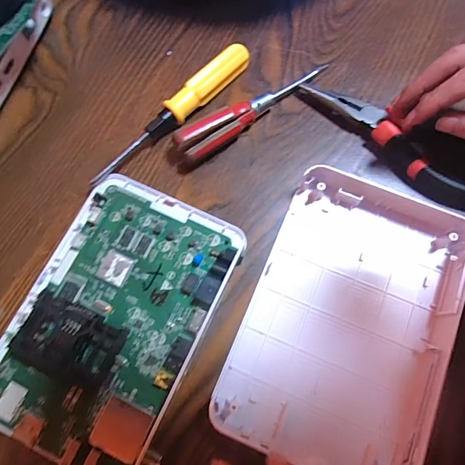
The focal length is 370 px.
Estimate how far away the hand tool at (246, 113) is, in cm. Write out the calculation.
Opposite edges: (173, 143), (328, 65)
Physical size across the line of sight ≈ 13.2 cm
Size in the image = √((328 − 173)² + (143 − 65)²) = 174 px
Depth = focal length × physical size / size in the image = 370 × 13.2 / 174 = 28.1 cm
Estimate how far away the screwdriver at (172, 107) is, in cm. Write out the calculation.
Opposite edges: (90, 184), (247, 48)
Physical size across the line of sight ≈ 15.9 cm
Size in the image = √((247 − 90)² + (184 − 48)²) = 208 px
Depth = focal length × physical size / size in the image = 370 × 15.9 / 208 = 28.3 cm
